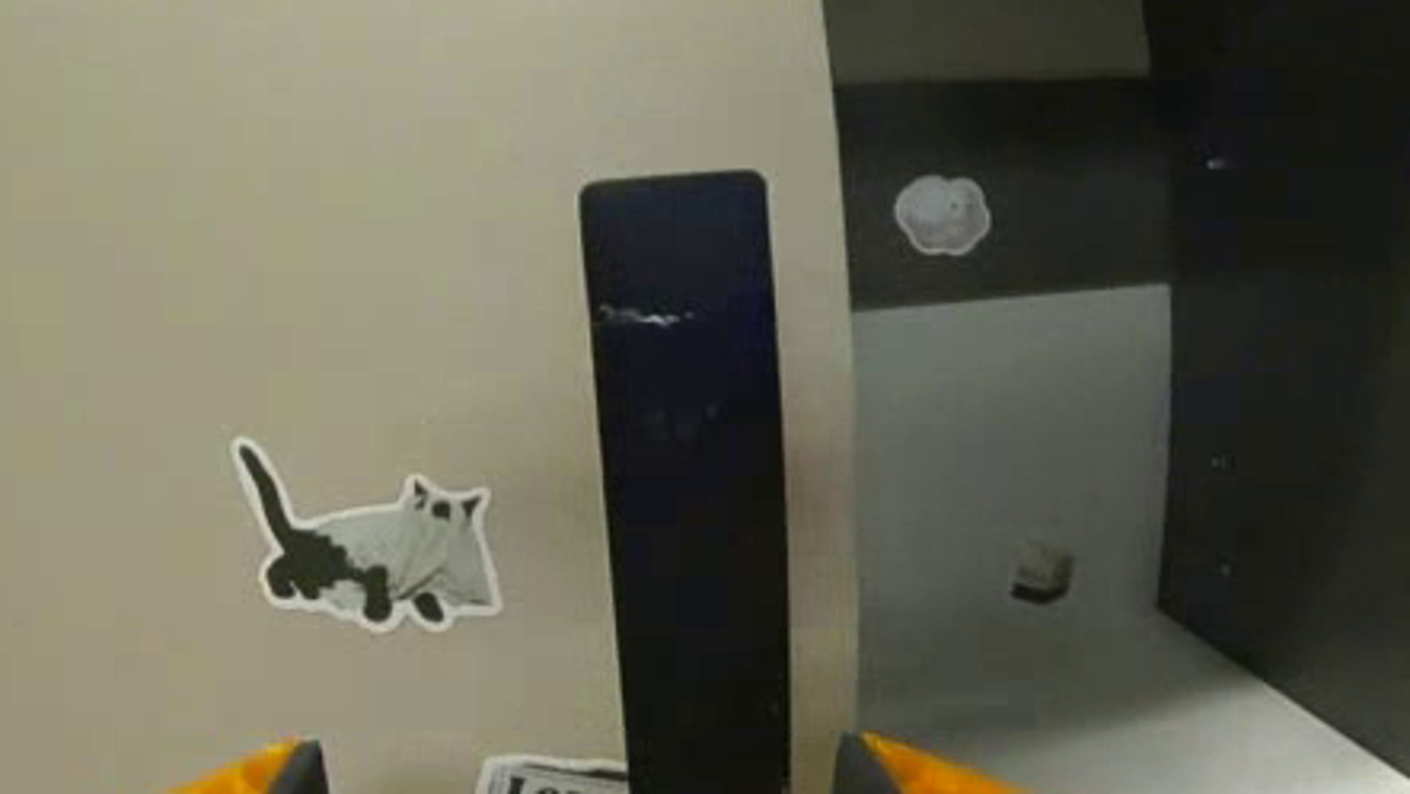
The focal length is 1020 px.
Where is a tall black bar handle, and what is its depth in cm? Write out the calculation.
Position in the image: (681, 227)
Edge pixels: (608, 526), (786, 511)
Span in the image = √((786 - 608)² + (526 - 511)²) = 179 px
True span ≈ 2.9 cm
Distance from the camera = focal length · true span / span in the image = 1020 · 2.9 / 179 = 16.5 cm
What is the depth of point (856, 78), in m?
0.51
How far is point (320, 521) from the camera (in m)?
0.20
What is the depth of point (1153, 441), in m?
0.53
